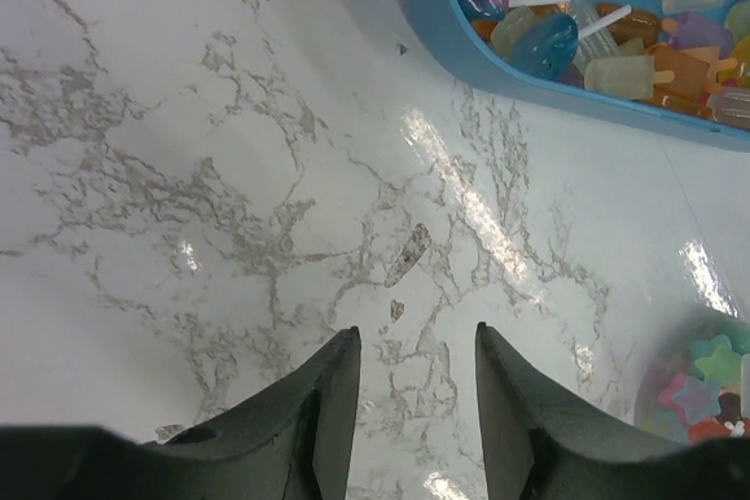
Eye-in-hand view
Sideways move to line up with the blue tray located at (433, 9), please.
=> Right 0.5 cm.
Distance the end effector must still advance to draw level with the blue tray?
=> 7.1 cm.
